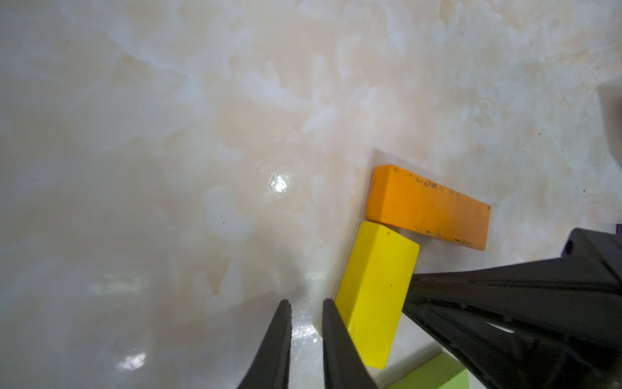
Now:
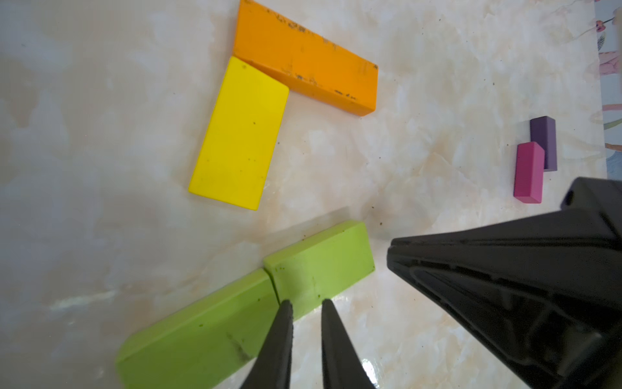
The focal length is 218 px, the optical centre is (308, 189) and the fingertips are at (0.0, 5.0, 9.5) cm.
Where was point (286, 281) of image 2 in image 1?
out of view
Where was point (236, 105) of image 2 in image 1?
[379, 271]
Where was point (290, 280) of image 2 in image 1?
out of view
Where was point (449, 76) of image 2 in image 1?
[543, 191]
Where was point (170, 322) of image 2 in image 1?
out of view
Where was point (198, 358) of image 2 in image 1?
out of view
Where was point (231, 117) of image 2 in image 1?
[375, 283]
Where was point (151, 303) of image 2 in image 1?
out of view
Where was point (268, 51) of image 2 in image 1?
[406, 213]
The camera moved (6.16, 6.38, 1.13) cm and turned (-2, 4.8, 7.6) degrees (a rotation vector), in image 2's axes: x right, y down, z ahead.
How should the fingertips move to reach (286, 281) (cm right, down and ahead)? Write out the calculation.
Same point in image 1: out of view, so can't triangulate
Depth ≈ 10.5 cm
Right of the camera ≈ -1.0 cm
Down from the camera ≈ 4.1 cm
Offset = (right, down, depth) − fingertips = (-1.0, 4.1, 10.5) − (0.0, 5.0, 9.5) = (-1.0, -0.9, 1.0) cm
Would closing now pinch that exact spot? maybe
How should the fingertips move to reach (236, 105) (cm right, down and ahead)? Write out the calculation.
Same point in image 1: (379, 271)
Lens distortion: small
Without the rotation = (379, 271) rotated by (2, -4.8, -7.6) degrees = (368, 252)
Parallax in y = 252 − 105 = 147 px
Pixels from centre = 252 − 189 = 63 px
Depth = (focal length × move down − pixels from centre × move ahead) / parallax = (218 × 6.38 − 63 × 1.13) / 147 = (1390.84 − 71.19) / 147 = 1319.65 / 147 = 9.0 cm
Right of the camera ≈ -3.0 cm
Down from the camera ≈ -3.3 cm
Offset = (right, down, depth) − fingertips = (-3.0, -3.3, 9.0) − (0.0, 5.0, 9.5) = (-3.0, -8.3, -0.5) cm
Would closing now pinch that exact spot? no
